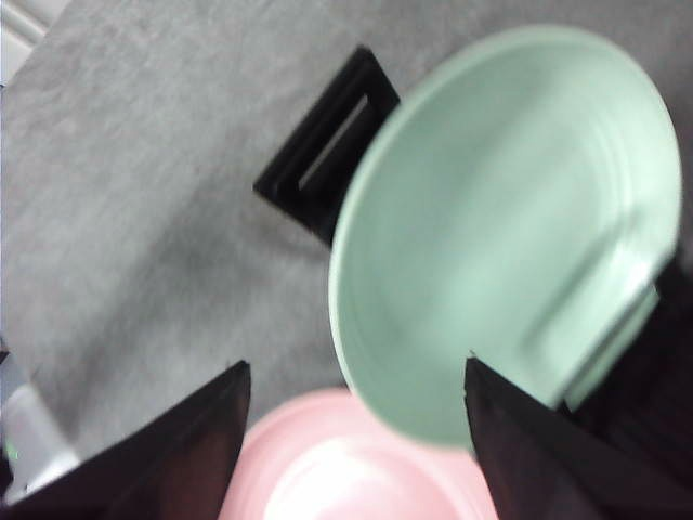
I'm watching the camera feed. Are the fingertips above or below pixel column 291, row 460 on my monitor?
Above.

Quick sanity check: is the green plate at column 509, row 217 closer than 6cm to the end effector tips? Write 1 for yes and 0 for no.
0

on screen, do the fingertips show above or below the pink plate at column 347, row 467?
Above.

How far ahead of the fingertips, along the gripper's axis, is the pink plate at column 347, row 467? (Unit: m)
0.151m.

